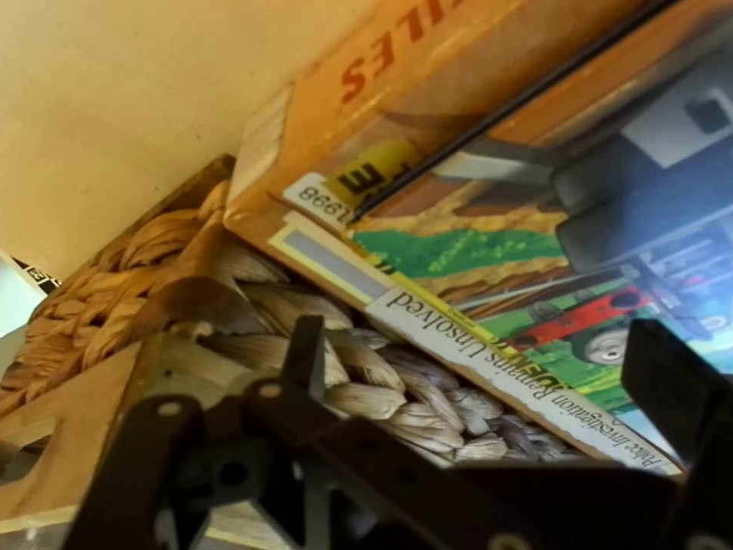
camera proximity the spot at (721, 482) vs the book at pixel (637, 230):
spot at (721, 482)
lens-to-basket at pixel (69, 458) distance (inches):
6.1
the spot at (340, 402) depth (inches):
7.6
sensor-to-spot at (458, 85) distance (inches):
5.0
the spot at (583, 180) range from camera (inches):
5.5
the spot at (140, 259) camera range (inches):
8.1
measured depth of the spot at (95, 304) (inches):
8.4
